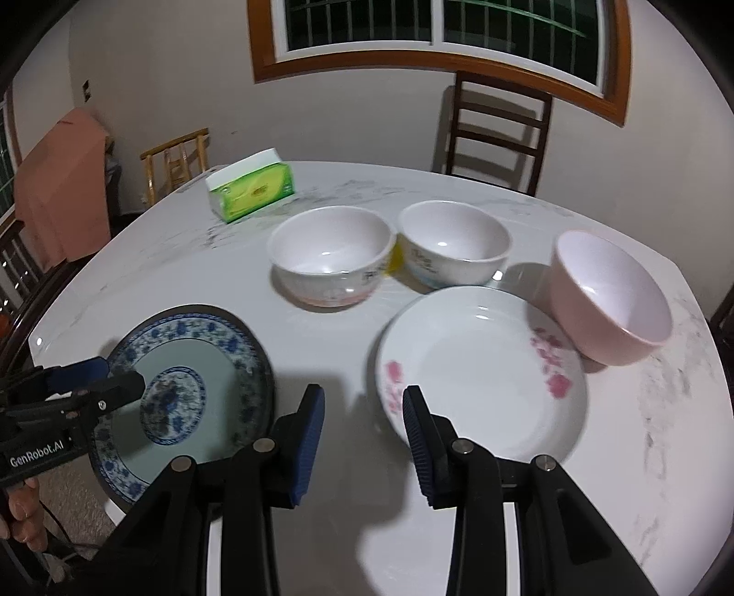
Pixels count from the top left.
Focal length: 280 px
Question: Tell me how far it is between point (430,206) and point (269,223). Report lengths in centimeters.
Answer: 23.7 centimetres.

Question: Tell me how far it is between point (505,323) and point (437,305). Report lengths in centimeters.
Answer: 6.7 centimetres.

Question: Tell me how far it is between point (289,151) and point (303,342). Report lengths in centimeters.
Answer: 118.7 centimetres.

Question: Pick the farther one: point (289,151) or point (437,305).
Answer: Point (289,151).

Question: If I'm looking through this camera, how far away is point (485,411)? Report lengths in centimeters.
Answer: 18.9 centimetres.

